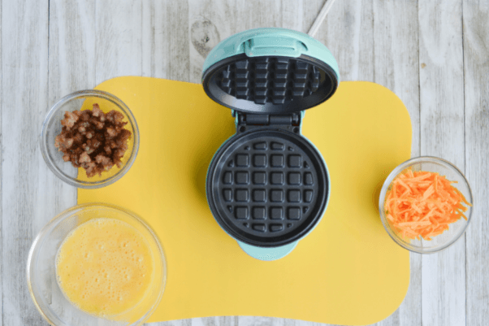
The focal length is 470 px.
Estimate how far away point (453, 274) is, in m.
0.485
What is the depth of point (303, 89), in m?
0.412
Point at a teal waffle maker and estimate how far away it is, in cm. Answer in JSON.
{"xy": [269, 138], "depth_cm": 44.5}
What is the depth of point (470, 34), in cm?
49.0
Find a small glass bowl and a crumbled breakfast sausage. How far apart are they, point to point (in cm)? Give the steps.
Small glass bowl: pixel (56, 128), depth: about 45.3 cm
Crumbled breakfast sausage: pixel (93, 139), depth: about 43.6 cm
Difference in the image plane: about 4.2 cm
Depth difference = 45.3 - 43.6 = 1.7 cm
Straight-line distance = sqrt(difference in the image plane^2 + depth difference^2) = sqrt(4.2^2 + 1.7^2) = 4.5 cm
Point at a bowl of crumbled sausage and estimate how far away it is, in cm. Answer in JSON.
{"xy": [89, 139], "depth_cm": 43.6}
